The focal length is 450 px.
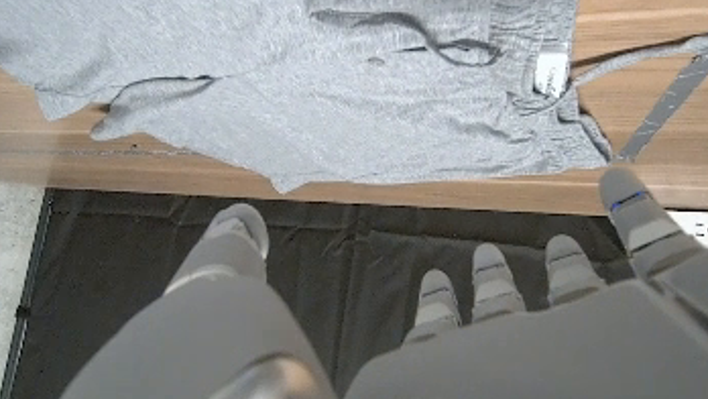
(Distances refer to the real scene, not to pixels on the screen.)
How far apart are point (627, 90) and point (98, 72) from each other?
43.6cm

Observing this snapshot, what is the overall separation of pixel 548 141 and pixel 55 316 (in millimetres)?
1086

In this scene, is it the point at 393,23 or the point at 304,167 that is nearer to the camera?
the point at 393,23

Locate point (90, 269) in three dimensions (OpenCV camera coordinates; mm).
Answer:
(-586, 145, 1012)

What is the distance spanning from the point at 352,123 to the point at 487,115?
0.427 ft

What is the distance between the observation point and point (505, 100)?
345 mm

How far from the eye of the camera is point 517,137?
15.86 inches

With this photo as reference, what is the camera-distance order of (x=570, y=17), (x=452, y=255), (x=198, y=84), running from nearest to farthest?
(x=570, y=17) → (x=198, y=84) → (x=452, y=255)

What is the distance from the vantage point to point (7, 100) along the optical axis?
0.533 meters

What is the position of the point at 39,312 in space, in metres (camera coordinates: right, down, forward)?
(-0.720, 0.240, 1.042)

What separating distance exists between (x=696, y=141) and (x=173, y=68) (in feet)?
1.515

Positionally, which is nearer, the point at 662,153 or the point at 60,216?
the point at 662,153

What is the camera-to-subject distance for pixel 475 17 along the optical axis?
25.2cm

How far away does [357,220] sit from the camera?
81.6 centimetres

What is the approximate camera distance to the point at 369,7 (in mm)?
268

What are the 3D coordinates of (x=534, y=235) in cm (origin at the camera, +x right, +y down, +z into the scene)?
(29.0, 5.3, 71.9)

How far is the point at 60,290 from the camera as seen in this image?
1034mm

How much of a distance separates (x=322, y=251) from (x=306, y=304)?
0.092 metres

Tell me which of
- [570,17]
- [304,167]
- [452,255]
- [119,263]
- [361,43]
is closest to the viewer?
[570,17]

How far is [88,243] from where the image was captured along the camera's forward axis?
40.66 inches

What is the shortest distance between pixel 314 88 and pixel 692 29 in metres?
0.259

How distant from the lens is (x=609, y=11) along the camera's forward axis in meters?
0.258

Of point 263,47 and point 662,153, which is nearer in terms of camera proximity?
point 263,47
